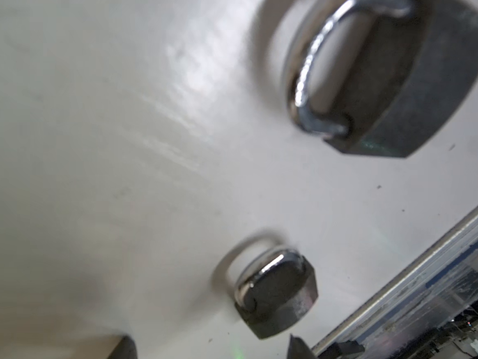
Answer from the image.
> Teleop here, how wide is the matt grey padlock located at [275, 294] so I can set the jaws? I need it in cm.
3.1 centimetres.
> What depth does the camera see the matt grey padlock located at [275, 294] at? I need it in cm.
9.6 centimetres.
